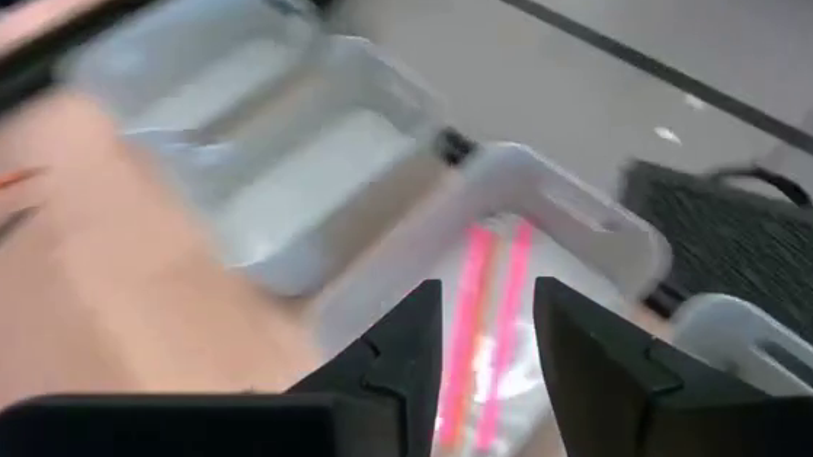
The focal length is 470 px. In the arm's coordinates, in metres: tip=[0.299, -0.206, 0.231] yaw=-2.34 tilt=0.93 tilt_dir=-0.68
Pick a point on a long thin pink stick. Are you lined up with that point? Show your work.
Long thin pink stick: at (479, 235)
Going straight down, the gripper lands at: (497, 435)
Gap right in the image ~ -0.005 m
Gap up in the image ~ 0.146 m
Image right, in the arm's axes = (cos(yaw), sin(yaw)) = (cos(-2.34), sin(-2.34)) = (-0.696, -0.718)
Image up, in the arm's axes = (-sin(yaw), cos(yaw)) = (0.718, -0.696)
Move = gap right * image right + gap up * image up = -0.005 * (-0.696, -0.718) + 0.146 * (0.718, -0.696) = (0.108, -0.098) m
New position = tip + move = (0.299, -0.206) + (0.108, -0.098) = (0.407, -0.304) m
Length of the move = sqrt(0.108**2 + (-0.098)**2) = 0.146 m
Lined up (within 0.02 m)? 0.146 >= 0.02, so no
